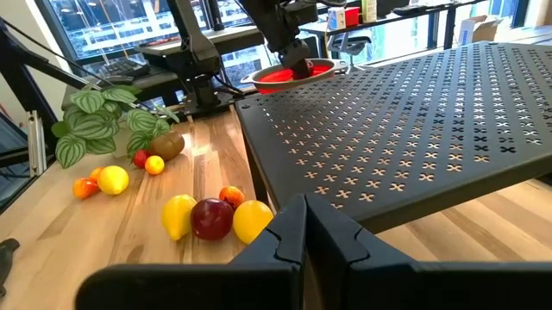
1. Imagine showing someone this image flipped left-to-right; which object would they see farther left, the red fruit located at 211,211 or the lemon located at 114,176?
The red fruit
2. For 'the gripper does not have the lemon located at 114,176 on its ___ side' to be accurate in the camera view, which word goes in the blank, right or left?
Right
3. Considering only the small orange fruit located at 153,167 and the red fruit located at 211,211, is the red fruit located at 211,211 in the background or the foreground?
The foreground
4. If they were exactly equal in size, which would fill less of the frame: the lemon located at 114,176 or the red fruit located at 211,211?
The lemon
